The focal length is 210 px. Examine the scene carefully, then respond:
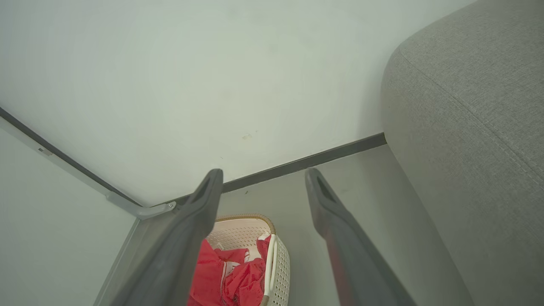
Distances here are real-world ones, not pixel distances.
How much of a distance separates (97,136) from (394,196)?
929mm

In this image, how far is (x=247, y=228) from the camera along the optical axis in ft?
1.823

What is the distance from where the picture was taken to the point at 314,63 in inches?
19.07

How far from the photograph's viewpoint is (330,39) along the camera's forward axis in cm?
44.6

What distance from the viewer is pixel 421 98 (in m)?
0.291

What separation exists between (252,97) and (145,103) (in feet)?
1.022

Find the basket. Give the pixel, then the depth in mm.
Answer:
(278, 272), 427 mm

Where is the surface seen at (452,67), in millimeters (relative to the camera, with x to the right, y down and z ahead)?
(233, -131, 258)

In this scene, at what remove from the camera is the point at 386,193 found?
0.537 meters

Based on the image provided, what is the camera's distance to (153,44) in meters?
0.473

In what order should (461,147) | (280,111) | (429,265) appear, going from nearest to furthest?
1. (461,147)
2. (429,265)
3. (280,111)

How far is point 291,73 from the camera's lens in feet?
1.658

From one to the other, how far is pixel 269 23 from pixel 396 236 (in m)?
0.540

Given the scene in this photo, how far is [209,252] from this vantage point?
53.5 centimetres

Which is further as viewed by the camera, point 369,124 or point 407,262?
point 369,124

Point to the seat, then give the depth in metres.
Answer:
(475, 128), 0.211 metres

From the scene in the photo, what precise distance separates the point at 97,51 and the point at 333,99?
0.600 m

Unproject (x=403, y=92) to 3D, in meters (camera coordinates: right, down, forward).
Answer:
(0.215, -0.125, 0.336)

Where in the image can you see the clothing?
[229,276]

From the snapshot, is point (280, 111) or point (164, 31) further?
point (280, 111)
